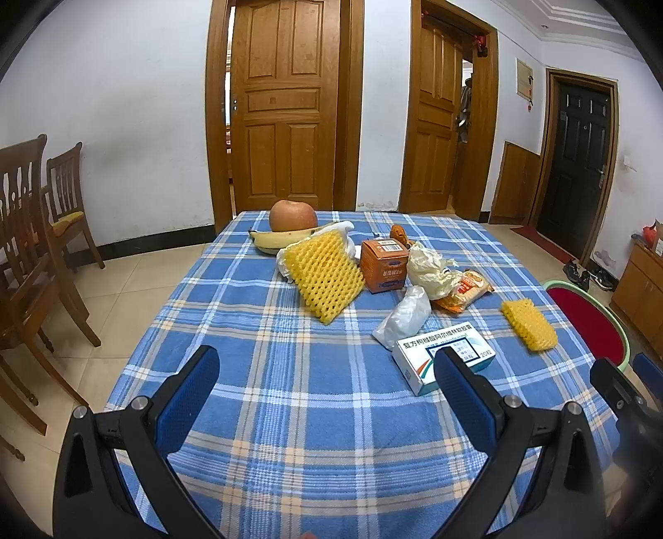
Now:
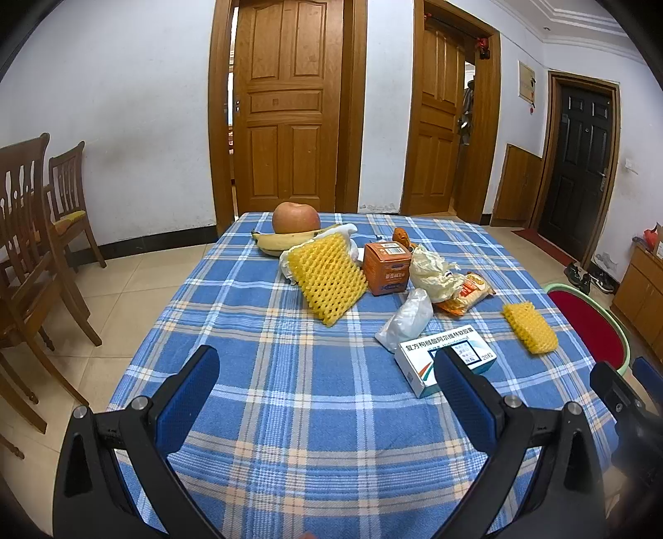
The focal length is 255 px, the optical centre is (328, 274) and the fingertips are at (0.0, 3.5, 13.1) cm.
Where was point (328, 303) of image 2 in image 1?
[324, 301]
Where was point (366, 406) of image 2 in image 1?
[364, 404]
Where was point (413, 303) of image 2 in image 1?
[411, 300]
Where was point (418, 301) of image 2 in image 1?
[416, 298]
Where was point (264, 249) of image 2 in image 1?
[261, 247]
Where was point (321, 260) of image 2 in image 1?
[318, 257]
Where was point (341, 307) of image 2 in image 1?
[338, 305]
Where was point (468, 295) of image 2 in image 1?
[467, 292]
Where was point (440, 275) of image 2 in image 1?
[438, 272]
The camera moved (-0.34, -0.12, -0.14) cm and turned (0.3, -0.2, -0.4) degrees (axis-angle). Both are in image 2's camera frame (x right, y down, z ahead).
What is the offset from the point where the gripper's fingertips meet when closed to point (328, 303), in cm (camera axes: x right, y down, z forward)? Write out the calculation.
In image 1: (324, 301)
Lens distortion: small
Without the rotation = (324, 301) rotated by (-0.3, 0.2, 0.4) degrees = (325, 302)
Disparity in x = 325 − 328 = -3 px, too small to triangulate
Depth ≈ 25.3 cm
Right of the camera = (x − centre x) × depth ÷ focal length = (328 − 328) × 25.3 ÷ 255 = 0.0 cm
Down from the camera = (y − centre y) × depth ÷ focal length = (303 − 274) × 25.3 ÷ 255 = 2.9 cm
Offset = (right, down, depth) − fingertips = (0.0, 2.9, 25.3) − (0.0, 3.5, 13.1) = (0.0, -0.6, 12.2) cm
Is that point where the fingertips would close? no
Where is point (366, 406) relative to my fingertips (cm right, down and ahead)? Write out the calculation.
In image 1: (364, 404)
Lens distortion: too large to triangulate
Depth ≈ 17.7 cm
Right of the camera ≈ 2.9 cm
Down from the camera ≈ 10.2 cm
Offset = (right, down, depth) − fingertips = (2.9, 10.2, 17.7) − (0.0, 3.5, 13.1) = (2.9, 6.7, 4.6) cm
Is that point where the fingertips would close? no
